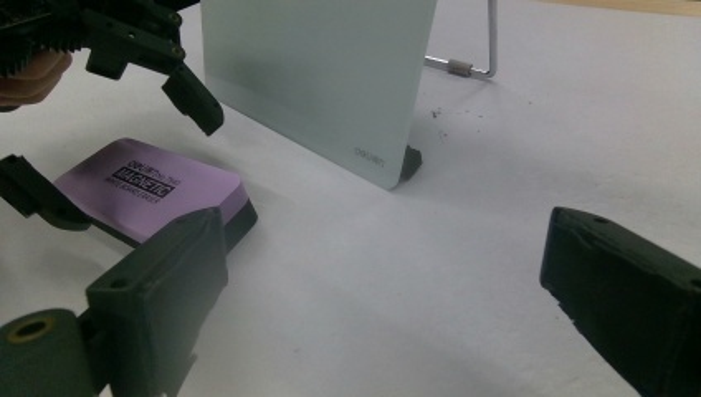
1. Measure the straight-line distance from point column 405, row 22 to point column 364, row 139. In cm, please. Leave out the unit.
6.2
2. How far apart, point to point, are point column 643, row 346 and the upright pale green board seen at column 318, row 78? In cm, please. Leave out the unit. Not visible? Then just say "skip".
18.9
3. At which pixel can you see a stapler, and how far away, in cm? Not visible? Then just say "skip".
skip
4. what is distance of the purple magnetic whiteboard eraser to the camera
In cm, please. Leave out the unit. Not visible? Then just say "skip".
18.1
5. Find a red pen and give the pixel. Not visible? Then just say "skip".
skip
